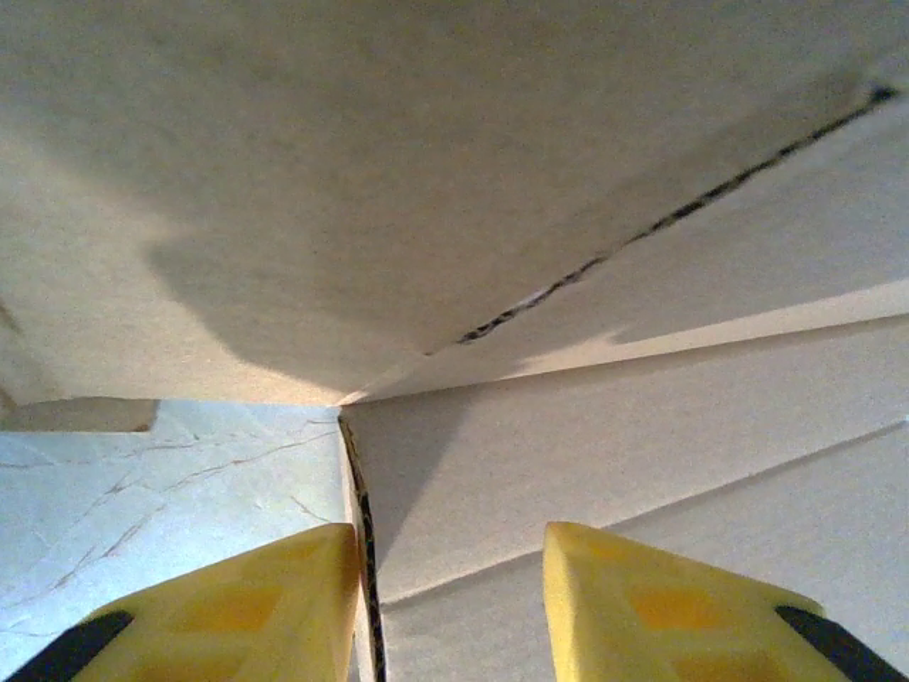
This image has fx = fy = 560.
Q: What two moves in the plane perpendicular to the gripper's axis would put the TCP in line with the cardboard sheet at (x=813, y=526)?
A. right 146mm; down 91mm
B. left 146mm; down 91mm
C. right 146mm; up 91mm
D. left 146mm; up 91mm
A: A
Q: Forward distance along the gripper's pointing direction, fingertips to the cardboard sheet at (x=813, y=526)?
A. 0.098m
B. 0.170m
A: A
